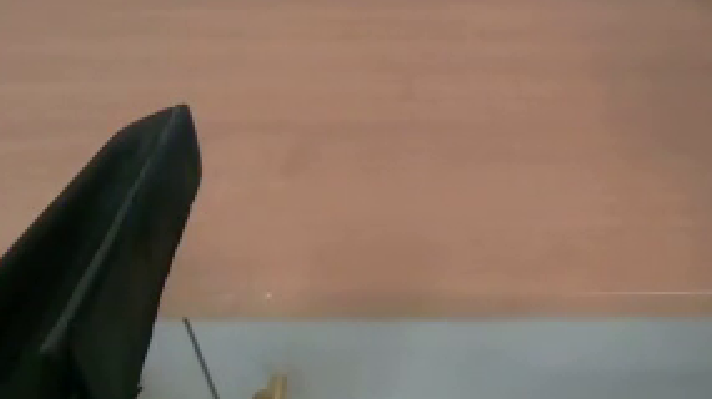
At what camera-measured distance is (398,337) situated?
0.395m

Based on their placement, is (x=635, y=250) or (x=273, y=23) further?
(x=273, y=23)

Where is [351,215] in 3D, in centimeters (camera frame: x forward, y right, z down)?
(41.4, -0.1, 0.7)

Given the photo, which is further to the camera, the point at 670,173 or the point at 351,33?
the point at 351,33

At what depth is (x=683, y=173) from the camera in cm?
41.1

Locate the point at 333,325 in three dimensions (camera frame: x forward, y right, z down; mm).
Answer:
(384, -9, 58)

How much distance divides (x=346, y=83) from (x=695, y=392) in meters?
0.270

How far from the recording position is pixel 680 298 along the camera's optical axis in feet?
1.185

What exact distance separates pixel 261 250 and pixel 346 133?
0.301 feet

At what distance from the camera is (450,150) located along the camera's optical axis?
1.441ft

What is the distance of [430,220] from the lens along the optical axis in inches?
16.00

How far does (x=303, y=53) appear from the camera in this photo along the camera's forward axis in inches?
20.19

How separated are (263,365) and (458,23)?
0.251m

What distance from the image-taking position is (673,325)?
1.247 ft

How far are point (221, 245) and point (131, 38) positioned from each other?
0.656 feet

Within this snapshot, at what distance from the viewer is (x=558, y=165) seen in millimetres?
424

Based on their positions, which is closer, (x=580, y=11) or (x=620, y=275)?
(x=620, y=275)

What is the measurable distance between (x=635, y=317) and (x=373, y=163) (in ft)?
0.521

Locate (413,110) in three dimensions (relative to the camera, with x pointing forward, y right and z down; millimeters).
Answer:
(464, 35, -52)

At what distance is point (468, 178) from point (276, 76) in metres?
0.146

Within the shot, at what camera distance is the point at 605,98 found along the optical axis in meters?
0.459
